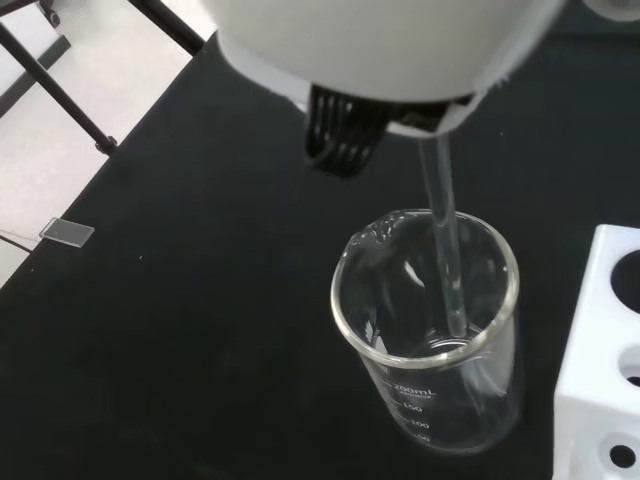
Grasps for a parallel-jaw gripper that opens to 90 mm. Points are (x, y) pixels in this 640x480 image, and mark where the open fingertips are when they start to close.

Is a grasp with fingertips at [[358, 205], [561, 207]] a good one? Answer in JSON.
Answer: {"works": false, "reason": "misses"}

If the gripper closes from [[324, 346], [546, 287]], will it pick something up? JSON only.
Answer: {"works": true}

